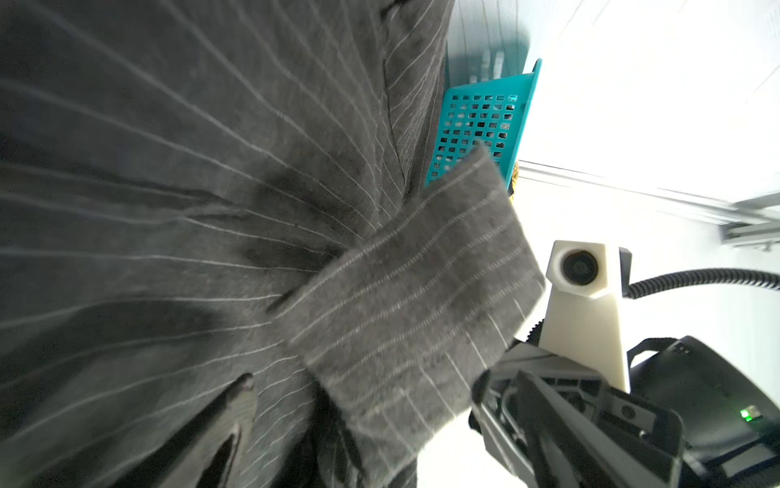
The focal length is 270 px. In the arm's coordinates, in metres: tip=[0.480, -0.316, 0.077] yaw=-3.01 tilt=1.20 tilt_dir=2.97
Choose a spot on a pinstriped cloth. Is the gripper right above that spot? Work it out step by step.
Pinstriped cloth: pixel (228, 236)
Where the gripper would land: (256, 336)
Offset right in the image: about 0.009 m, ignoring height (the point only appears left of the landing spot because of the viewpoint)
Offset up in the image: about 0.043 m
Image right, in the arm's axes = (cos(yaw), sin(yaw)) = (cos(-3.01), sin(-3.01)) = (-0.991, -0.131)
Image up, in the arm's axes = (-sin(yaw), cos(yaw)) = (0.131, -0.991)
Move = offset right * image right + offset up * image up = 0.009 * (-0.991, -0.131) + 0.043 * (0.131, -0.991) = (-0.003, -0.044) m
New position = tip + move = (0.480, -0.316) + (-0.003, -0.044) = (0.477, -0.360) m
Distance to move = sqrt((-0.003)^2 + (-0.044)^2) = 0.044 m
Lined up (within 0.02 m)? 0.044 >= 0.02, so no
